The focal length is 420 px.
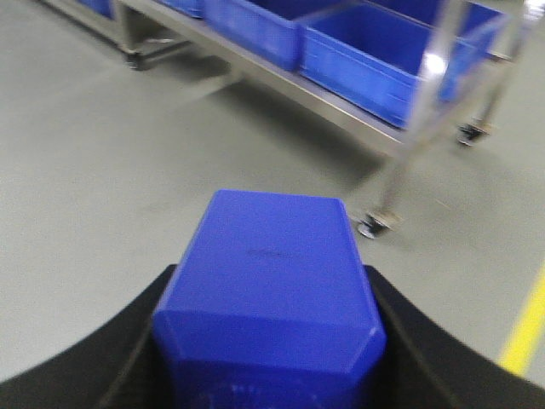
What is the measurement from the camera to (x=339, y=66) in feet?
4.110

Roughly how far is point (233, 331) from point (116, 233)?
4.477 ft

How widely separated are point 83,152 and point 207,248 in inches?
65.66

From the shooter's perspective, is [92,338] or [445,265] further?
[445,265]

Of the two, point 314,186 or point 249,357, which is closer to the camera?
point 249,357

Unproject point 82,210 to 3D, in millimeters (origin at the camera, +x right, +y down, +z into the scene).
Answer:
(-634, 65, 1420)

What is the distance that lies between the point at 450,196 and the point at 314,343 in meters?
1.648

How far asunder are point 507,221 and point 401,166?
61.9 centimetres

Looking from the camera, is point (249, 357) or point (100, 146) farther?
point (100, 146)

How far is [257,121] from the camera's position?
1.862m

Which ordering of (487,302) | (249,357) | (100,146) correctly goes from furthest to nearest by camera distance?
1. (100,146)
2. (487,302)
3. (249,357)

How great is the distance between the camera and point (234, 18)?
1459 millimetres

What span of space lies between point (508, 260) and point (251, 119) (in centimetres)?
112.5

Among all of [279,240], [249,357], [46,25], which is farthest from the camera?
[46,25]

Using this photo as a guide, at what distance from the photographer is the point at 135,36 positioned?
6.640ft

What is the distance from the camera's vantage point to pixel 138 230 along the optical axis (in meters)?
1.375

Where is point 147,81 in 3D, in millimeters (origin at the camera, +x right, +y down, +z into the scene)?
(-593, -524, 2021)

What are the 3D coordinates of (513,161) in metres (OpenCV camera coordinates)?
(1.006, -0.126, 1.787)

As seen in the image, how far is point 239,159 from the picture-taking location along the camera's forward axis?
1666 mm

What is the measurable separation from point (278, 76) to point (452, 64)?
1.672 feet

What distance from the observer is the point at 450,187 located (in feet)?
5.388

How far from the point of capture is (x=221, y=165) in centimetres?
163.3

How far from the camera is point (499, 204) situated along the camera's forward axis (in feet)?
5.234
